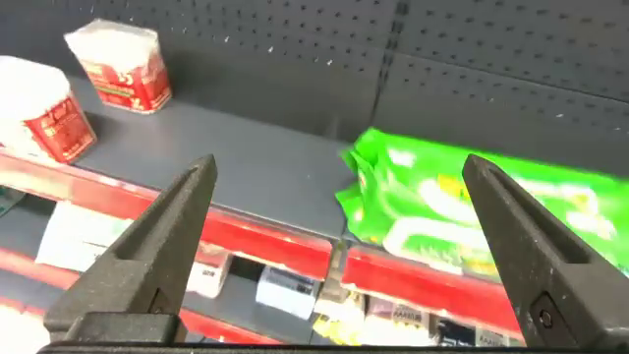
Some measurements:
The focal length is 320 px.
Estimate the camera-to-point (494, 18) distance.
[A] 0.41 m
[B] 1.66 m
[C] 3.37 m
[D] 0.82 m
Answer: [A]
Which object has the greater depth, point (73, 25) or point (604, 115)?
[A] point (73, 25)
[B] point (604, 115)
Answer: [A]
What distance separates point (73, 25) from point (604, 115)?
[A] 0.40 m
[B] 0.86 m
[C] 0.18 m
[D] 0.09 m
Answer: [B]
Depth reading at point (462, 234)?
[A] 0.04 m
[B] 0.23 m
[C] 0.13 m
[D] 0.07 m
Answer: [B]
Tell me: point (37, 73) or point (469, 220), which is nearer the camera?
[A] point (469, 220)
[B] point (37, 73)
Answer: [A]
